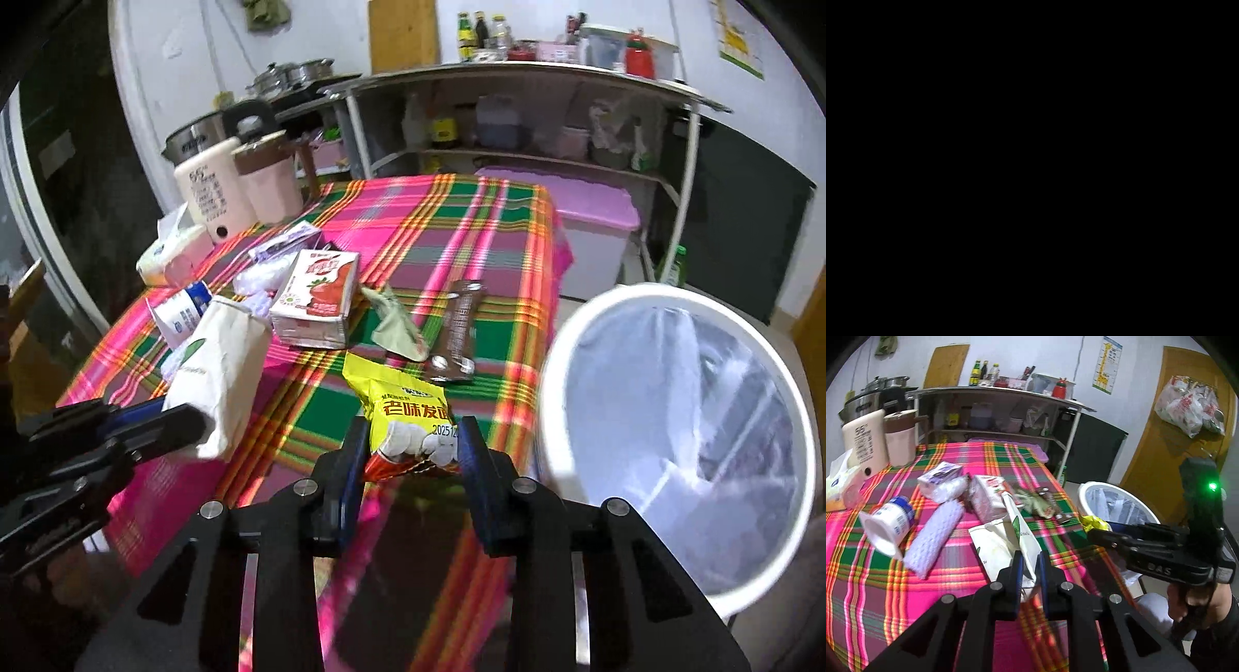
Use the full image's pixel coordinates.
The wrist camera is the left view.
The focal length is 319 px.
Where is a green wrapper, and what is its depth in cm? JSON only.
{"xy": [397, 326], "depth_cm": 19.7}
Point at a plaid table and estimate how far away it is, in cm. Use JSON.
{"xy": [464, 233], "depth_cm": 30.0}
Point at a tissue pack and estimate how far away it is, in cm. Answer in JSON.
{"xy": [166, 253], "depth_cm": 33.8}
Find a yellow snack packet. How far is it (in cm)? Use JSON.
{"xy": [408, 413], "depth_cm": 10.8}
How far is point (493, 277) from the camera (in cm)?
24.5
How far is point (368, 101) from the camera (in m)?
0.832
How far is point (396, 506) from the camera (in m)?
0.138
